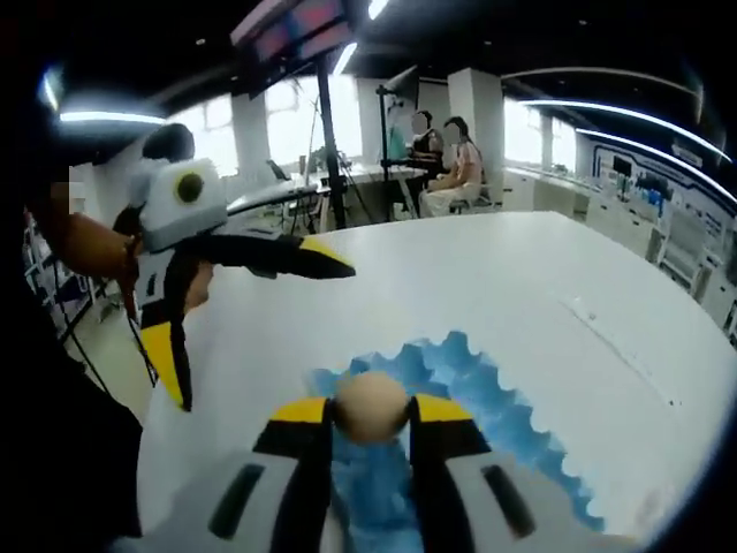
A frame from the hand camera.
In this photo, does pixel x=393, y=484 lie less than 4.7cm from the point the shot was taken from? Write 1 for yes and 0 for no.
0
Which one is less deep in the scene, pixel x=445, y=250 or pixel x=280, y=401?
pixel x=280, y=401
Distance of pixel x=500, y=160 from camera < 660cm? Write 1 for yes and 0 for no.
1
